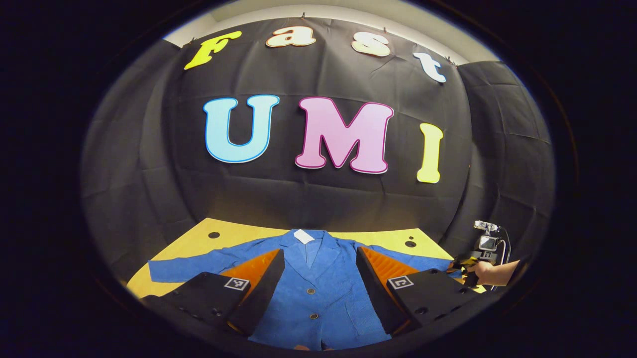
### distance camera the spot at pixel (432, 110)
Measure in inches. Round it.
18 inches

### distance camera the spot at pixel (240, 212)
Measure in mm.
626 millimetres

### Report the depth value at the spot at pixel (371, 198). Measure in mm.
592 millimetres

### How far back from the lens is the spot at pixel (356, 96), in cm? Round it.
48 centimetres

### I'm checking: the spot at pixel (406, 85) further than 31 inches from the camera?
no

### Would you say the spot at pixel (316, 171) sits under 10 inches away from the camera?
no

